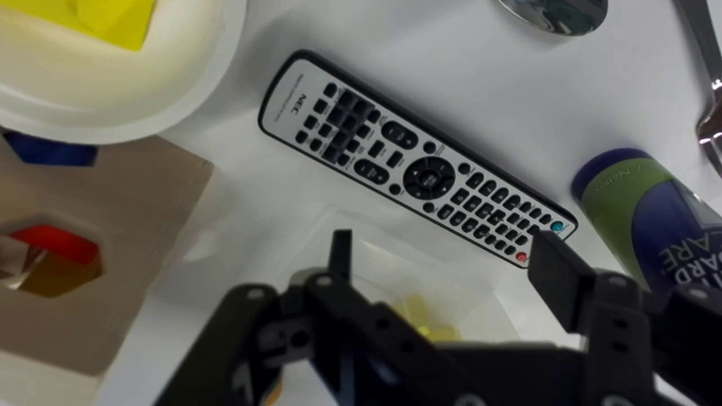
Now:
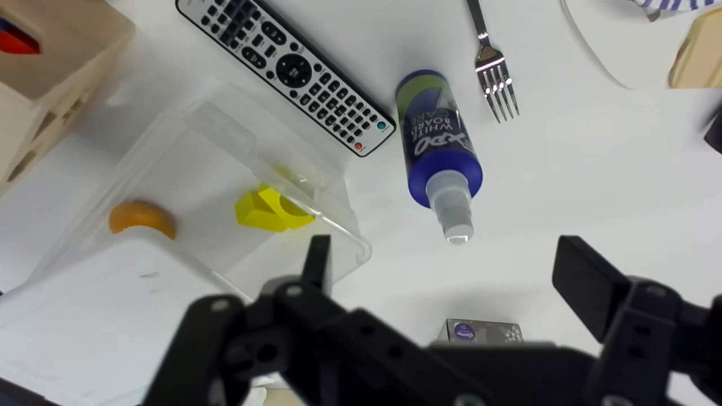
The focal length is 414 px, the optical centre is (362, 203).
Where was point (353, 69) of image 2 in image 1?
[513, 160]
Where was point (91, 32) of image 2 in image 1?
[162, 201]
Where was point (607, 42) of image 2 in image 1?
out of view
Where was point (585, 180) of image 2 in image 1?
out of view
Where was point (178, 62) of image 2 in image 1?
[271, 197]
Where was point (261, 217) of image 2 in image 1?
hidden
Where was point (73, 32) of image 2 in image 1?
[140, 211]
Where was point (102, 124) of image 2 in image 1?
[183, 282]
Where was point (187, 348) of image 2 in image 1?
on the gripper
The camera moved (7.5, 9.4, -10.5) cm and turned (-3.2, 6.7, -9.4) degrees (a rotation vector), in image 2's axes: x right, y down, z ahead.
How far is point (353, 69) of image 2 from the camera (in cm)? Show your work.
Same point in image 1: (513, 160)
Lens distortion: small
With the camera's turn undone = (513, 160) rotated by (3.2, -6.7, 9.4) degrees = (468, 159)
Parallax in x = 468 − 353 = 115 px
Pixels from centre = 468 − 362 = 106 px
Depth = (focal length × move right − pixels from centre × move ahead) ÷ parallax = (414 × 7.5 − 106 × (-10.5)) ÷ 115 = (3105 − (-1113)) ÷ 115 = 4218 ÷ 115 = 36.7 cm
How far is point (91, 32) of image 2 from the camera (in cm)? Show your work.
Same point in image 1: (162, 201)
Lens distortion: small
With the camera's turn undone = (162, 201) rotated by (3.2, -6.7, 9.4) degrees = (103, 138)
Parallax in y = 138 − 32 = 106 px
Pixels from centre = 138 − 203 = -65 px
Depth = (focal length × move down − pixels from centre × move ahead) ÷ parallax = (414 × 9.4 − (-65) × (-10.5)) ÷ 106 = (3891.6 − 682.5) ÷ 106 = 3209.1 ÷ 106 = 30.3 cm
